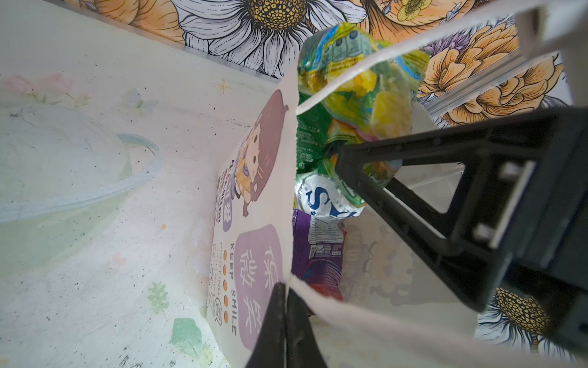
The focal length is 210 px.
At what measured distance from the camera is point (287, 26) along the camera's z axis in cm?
39.9

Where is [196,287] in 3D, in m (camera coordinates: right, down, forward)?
(-0.126, 0.145, 0.289)

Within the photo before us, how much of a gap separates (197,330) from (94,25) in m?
0.461

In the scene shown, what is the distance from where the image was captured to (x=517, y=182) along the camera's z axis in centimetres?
6.7

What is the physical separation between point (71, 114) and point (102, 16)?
7.73 inches

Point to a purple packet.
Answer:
(318,254)

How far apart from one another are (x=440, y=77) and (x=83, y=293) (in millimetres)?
816

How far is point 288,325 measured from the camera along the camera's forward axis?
0.071 metres

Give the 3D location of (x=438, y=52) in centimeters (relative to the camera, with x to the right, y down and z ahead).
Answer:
(35.6, -27.3, 48.4)

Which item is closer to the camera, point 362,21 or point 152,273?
point 152,273

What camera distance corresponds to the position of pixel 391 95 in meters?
0.124

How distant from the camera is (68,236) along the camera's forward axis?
0.244 metres

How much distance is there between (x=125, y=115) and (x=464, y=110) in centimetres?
81.9

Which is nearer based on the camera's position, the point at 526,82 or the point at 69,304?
the point at 69,304

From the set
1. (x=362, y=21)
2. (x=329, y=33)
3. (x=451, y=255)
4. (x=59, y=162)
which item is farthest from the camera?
(x=362, y=21)

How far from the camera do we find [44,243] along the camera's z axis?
0.765ft

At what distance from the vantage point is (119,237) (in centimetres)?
26.6

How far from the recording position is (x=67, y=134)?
27.2 cm
